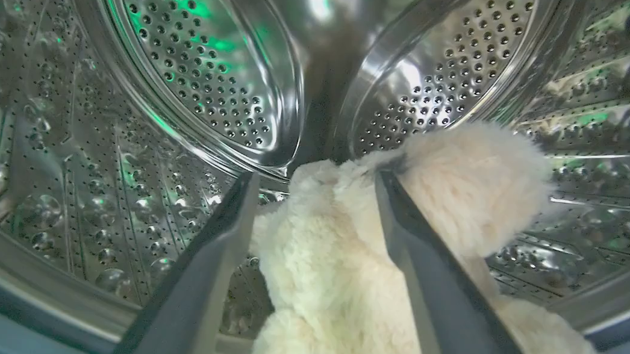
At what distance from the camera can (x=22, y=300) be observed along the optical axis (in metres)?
0.116

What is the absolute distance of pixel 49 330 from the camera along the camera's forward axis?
12.0 cm

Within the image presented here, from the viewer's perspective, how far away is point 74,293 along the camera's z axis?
0.444 ft

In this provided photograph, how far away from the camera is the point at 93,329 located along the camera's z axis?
13.4 cm

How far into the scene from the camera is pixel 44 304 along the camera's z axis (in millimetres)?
123
